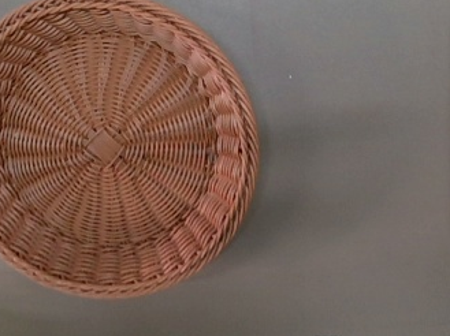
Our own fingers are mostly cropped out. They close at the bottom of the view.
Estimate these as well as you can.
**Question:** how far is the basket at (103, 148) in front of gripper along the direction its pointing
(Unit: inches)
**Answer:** 14.7 inches.

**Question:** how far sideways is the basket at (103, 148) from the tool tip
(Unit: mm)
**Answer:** Left by 77 millimetres.

